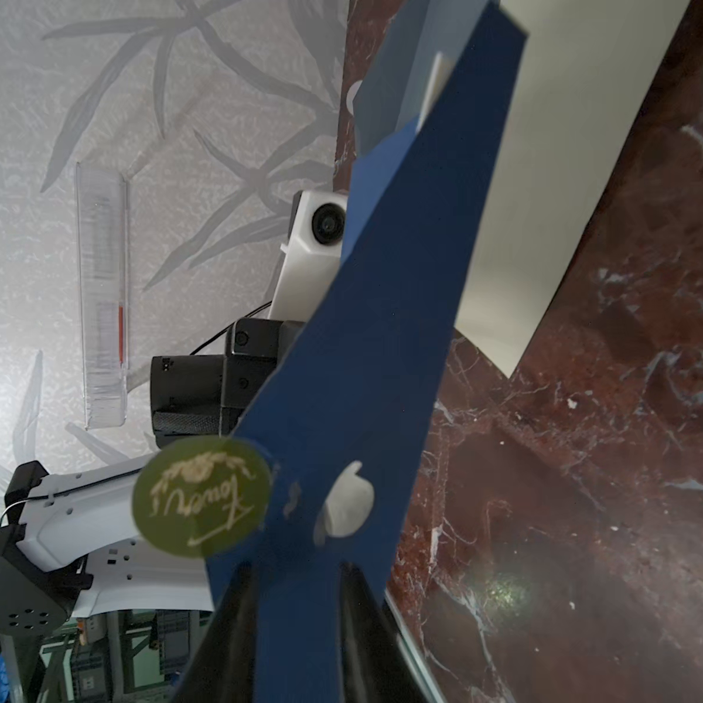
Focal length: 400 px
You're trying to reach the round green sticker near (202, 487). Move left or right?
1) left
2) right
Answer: 1
